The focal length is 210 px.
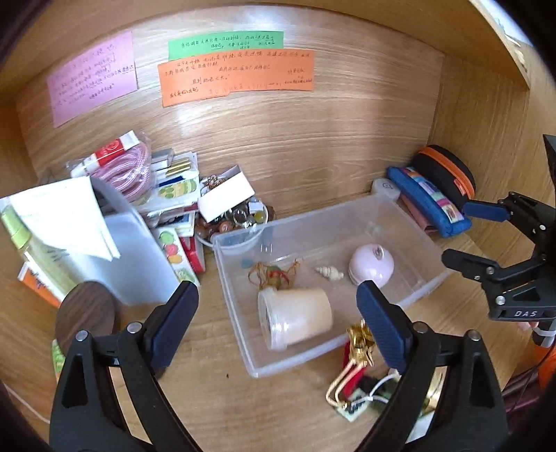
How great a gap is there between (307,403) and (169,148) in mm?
358

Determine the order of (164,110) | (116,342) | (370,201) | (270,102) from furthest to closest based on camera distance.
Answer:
(370,201)
(270,102)
(164,110)
(116,342)

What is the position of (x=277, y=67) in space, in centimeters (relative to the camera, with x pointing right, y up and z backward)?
(-0.1, 21.0, -22.9)

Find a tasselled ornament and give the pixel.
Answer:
[275,275]

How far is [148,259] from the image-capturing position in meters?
0.210

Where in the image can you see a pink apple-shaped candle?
(371, 266)

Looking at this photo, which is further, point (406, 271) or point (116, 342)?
point (406, 271)

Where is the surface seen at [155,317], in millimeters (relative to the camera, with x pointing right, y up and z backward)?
(-51, -38, -72)

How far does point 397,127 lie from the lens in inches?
13.79

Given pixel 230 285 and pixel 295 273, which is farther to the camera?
pixel 295 273

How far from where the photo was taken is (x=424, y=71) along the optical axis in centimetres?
26.6

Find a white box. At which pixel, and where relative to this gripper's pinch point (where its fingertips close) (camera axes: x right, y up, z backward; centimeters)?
(226,198), offset (-6.4, 6.8, -12.9)

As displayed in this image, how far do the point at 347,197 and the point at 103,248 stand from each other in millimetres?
418

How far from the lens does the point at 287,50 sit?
0.701 ft

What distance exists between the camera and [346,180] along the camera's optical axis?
40.2cm

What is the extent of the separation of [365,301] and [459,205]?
37.9 centimetres

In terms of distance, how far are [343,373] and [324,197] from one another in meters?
0.325

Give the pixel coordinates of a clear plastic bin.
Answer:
(410, 223)

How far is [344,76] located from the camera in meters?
0.261

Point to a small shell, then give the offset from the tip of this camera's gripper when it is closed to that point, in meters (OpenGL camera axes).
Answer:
(329,274), offset (0.069, -0.031, -0.145)

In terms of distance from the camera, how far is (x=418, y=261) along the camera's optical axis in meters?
0.254

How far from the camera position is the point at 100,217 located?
109 millimetres
